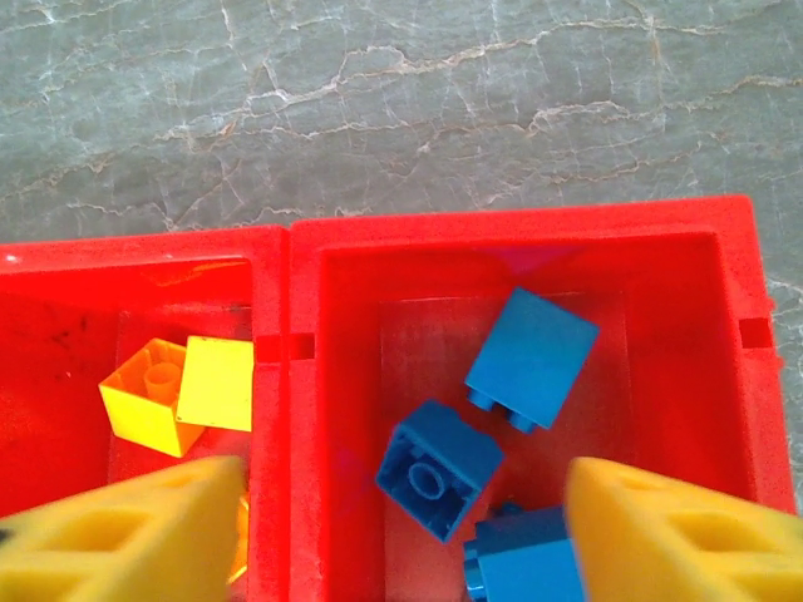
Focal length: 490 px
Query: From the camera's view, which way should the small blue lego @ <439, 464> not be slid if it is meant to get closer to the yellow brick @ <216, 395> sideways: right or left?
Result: Right
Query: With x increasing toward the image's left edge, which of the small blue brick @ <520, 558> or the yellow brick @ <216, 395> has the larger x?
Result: The yellow brick
